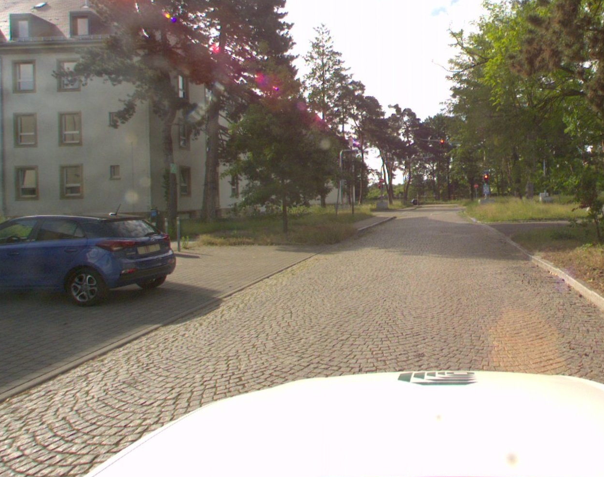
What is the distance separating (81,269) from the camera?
30.0 ft

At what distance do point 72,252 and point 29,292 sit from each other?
1.00 m

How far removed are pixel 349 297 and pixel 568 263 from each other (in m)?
4.47

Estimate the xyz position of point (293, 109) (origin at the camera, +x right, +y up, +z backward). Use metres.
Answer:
(-0.17, 5.27, -19.84)

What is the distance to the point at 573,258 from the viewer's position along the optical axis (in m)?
8.52

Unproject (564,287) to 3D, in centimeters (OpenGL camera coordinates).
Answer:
(429, -84, -695)

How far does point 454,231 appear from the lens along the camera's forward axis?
1952cm

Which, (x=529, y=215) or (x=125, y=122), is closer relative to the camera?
(x=529, y=215)

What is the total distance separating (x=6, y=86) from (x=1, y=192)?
682 cm

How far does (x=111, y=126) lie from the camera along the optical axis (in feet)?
103

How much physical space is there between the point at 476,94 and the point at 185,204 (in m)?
27.8

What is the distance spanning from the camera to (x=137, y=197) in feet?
112

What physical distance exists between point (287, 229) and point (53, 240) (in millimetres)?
12405

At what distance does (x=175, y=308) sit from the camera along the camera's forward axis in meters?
8.40

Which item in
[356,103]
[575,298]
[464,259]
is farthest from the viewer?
[356,103]

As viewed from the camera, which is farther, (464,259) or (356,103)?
(356,103)

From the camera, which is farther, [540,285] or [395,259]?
[395,259]

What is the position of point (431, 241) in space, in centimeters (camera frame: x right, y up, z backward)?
(446, -14, -1552)

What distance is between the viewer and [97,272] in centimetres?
881

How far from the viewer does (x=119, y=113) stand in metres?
31.6

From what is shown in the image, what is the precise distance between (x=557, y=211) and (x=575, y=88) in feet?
47.4

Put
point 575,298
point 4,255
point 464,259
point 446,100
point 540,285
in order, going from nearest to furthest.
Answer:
point 575,298 → point 540,285 → point 4,255 → point 464,259 → point 446,100

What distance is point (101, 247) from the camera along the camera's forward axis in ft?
28.7
